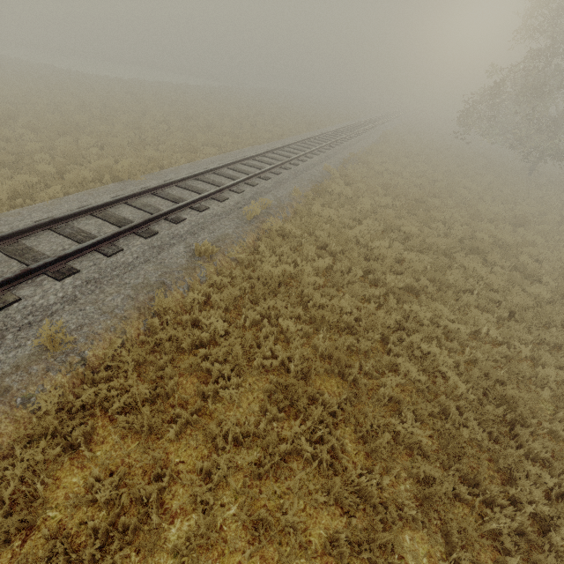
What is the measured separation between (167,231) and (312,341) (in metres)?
4.84

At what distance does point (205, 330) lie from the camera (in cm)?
571

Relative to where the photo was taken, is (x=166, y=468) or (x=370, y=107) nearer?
(x=166, y=468)

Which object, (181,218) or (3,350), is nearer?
(3,350)

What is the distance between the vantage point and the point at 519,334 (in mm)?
7020

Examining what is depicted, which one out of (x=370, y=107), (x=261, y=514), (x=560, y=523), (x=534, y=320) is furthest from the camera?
(x=370, y=107)

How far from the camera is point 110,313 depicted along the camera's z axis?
5.34 metres

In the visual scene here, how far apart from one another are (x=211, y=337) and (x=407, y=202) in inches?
421

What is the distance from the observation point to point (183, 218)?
26.9ft

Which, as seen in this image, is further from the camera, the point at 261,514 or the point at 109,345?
the point at 109,345

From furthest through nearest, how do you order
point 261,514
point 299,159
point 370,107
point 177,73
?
point 177,73 > point 370,107 > point 299,159 > point 261,514

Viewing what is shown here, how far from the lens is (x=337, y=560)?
3.47 metres

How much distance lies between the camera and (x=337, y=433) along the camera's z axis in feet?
14.4

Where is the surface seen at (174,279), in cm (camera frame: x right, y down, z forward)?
(-244, -5, 642)

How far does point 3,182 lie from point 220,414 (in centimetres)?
1104

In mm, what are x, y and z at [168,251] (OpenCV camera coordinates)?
(-2877, -772, 7164)

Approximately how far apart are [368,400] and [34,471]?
5.14 m

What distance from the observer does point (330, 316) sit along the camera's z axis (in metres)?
6.11

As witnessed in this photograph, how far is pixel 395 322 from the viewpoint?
6.40 metres

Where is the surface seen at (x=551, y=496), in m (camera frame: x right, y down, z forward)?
(4.06, 3.24, 4.25)

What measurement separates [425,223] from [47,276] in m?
12.5

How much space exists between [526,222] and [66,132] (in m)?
23.3
